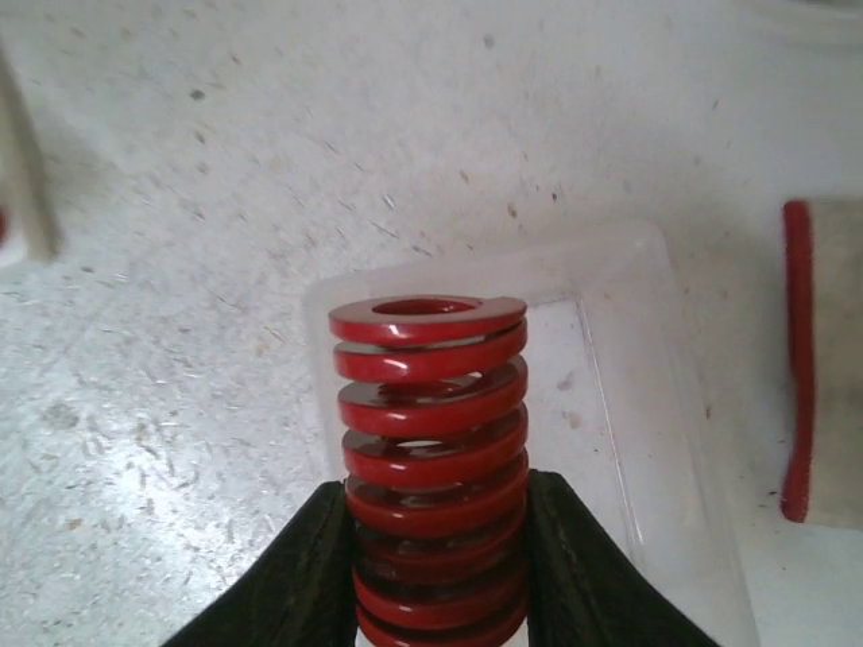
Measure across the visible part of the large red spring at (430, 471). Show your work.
Real size ≈ 2.9 cm
Opposite edges: (348, 471), (526, 471)
Size in pixels = 526 - 348 = 178 px
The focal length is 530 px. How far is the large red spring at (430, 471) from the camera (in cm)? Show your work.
Distance from the camera = focal length × real size / size in pixels = 530 × 2.9 / 178 = 8.6 cm
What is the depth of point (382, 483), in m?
0.080
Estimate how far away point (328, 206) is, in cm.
23.0
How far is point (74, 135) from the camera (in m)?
0.238
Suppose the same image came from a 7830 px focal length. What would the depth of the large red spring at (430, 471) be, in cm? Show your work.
Distance from the camera = focal length × real size / size in pixels = 7830 × 2.9 / 178 = 127.6 cm
